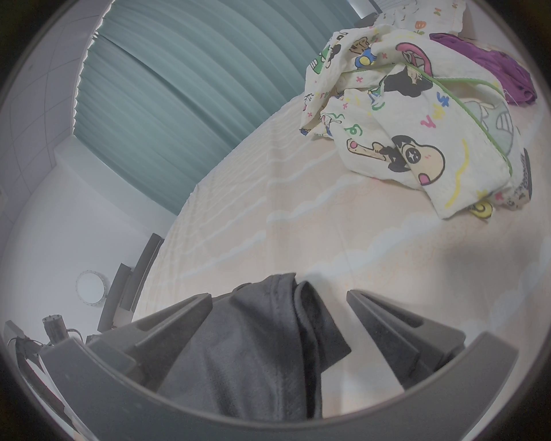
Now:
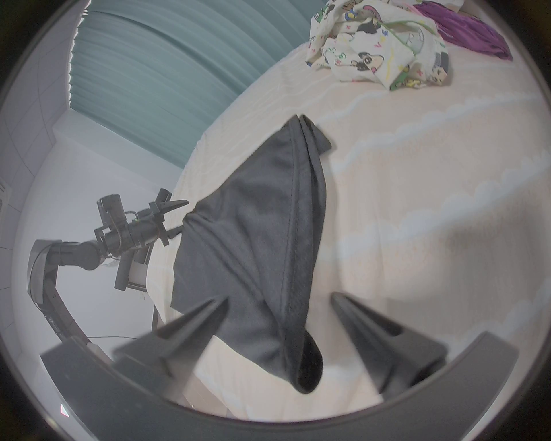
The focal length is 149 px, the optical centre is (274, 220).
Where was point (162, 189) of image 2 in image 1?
[154, 234]
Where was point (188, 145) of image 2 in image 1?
[183, 193]
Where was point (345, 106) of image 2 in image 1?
[366, 245]
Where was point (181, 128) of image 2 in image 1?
[177, 175]
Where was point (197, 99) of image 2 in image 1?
[193, 149]
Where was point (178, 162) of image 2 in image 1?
[173, 208]
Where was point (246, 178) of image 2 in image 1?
[216, 326]
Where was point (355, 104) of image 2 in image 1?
[383, 247]
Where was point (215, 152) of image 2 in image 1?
[198, 227]
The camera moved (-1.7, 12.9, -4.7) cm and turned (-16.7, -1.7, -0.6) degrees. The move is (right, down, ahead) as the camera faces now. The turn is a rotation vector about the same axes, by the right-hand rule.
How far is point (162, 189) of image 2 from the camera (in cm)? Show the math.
Match in image 1: (154, 234)
Lens distortion: too large to triangulate
Depth by eye: about 198.0 cm
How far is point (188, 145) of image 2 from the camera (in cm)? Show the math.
Match in image 1: (183, 193)
Lens distortion: too large to triangulate
Depth by eye: about 182.7 cm
